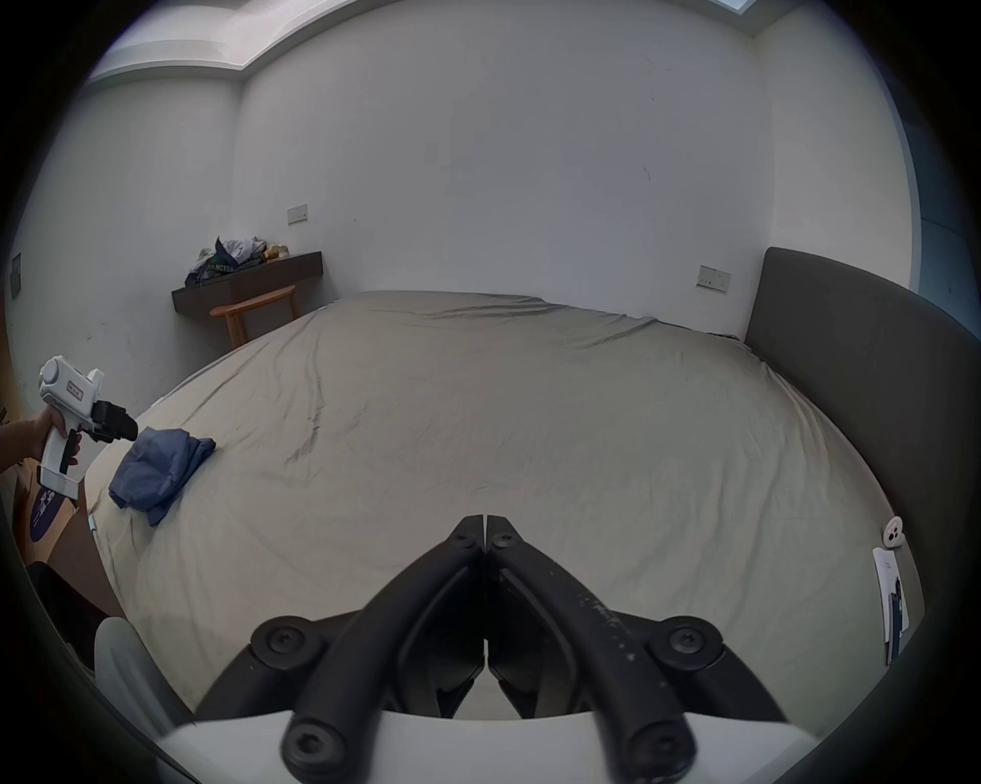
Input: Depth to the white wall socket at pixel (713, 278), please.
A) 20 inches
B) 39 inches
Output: B
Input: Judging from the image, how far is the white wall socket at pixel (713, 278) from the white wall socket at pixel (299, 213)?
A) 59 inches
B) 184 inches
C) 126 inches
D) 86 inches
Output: D
